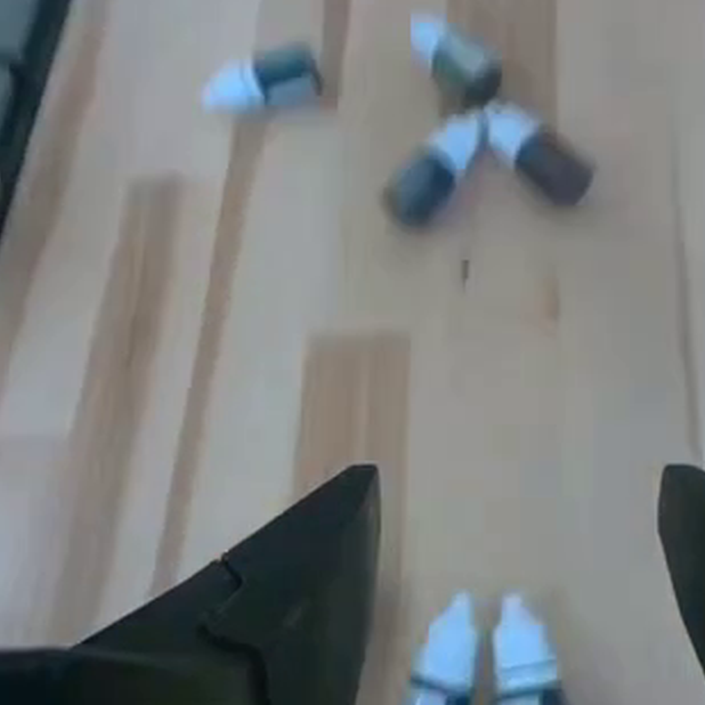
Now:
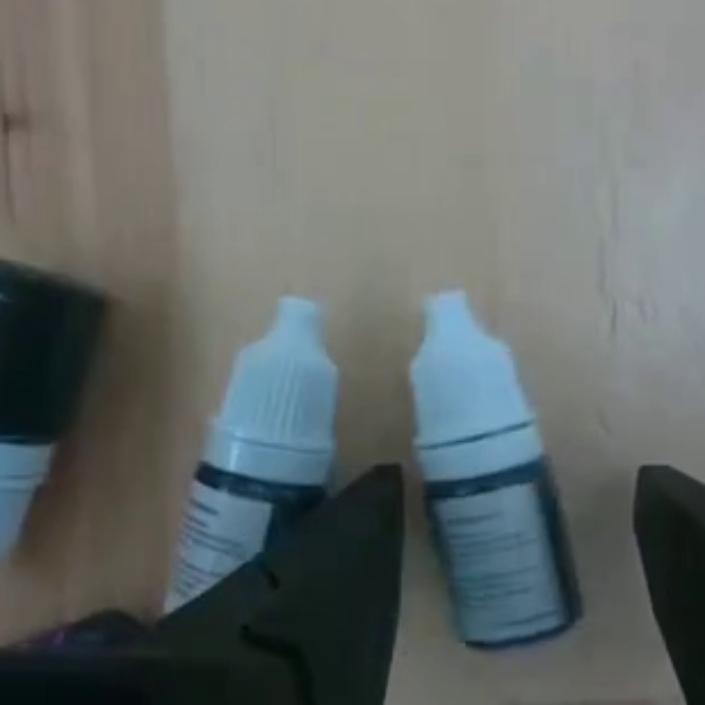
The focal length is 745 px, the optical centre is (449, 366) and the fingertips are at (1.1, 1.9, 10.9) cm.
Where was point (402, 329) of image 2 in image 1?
[495, 613]
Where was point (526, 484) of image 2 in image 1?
[537, 694]
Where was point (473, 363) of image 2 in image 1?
[521, 631]
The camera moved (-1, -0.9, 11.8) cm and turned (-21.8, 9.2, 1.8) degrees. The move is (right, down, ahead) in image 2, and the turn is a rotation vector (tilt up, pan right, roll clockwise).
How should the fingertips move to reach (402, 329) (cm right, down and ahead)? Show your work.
Same point in image 1: (495, 613)
Lens distortion: too large to triangulate
Estimated depth ≈ 11.6 cm
Right of the camera = (x - centre x) * depth / focal length = (402 - 449) * 11.6 / 745 = -0.7 cm
Down from the camera = (y - centre y) * depth / focal length = (329 - 366) * 11.6 / 745 = -0.6 cm
Offset = (right, down, depth) - fingertips = (-0.7, -0.6, 11.6) - (1.1, 1.9, 10.9) = (-1.8, -2.5, 0.7) cm
If I closed now, would that point be between the fingertips? no
